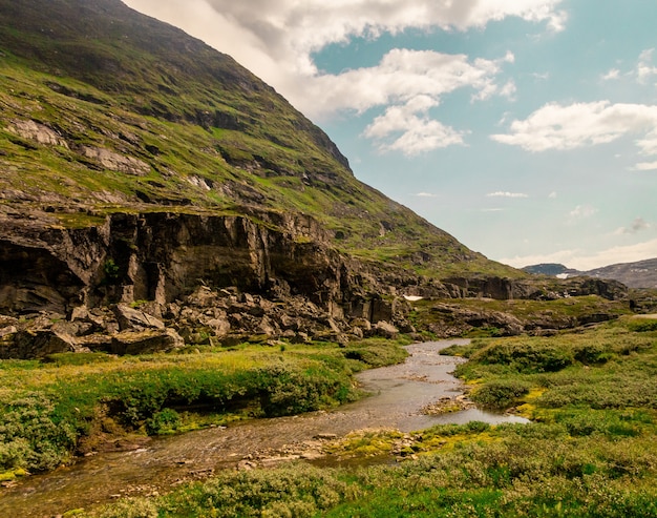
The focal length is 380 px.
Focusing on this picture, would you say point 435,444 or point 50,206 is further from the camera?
point 50,206

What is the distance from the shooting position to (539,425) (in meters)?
20.9

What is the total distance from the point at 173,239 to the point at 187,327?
29.1 m

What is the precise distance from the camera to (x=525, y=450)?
16000 mm

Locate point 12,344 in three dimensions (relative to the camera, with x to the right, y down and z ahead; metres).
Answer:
(-33.54, 9.01, 40.03)

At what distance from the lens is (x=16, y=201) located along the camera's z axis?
73.9 m

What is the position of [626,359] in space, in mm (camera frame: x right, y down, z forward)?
(29049, 9837, 36875)

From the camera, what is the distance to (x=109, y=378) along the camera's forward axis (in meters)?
26.7

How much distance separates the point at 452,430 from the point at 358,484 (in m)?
10.0

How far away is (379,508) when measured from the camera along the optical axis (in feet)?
41.0

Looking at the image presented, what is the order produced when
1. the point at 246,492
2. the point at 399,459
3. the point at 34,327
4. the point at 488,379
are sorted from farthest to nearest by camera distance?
the point at 34,327 → the point at 488,379 → the point at 399,459 → the point at 246,492

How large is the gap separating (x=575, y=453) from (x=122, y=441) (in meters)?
23.7

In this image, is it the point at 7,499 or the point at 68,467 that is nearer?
the point at 7,499

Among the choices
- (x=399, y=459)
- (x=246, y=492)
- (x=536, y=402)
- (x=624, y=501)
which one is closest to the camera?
(x=624, y=501)

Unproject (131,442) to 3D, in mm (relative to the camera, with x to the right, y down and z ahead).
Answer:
(-11837, 11048, 22719)

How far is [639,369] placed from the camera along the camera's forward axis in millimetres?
32781

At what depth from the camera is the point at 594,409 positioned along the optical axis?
924 inches

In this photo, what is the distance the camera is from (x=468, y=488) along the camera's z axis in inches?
533

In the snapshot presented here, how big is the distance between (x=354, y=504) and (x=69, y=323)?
163 ft

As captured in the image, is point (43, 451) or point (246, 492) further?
point (43, 451)

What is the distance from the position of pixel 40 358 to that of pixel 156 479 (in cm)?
2852

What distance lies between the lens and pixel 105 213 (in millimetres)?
76375

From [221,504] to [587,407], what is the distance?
22.6 m
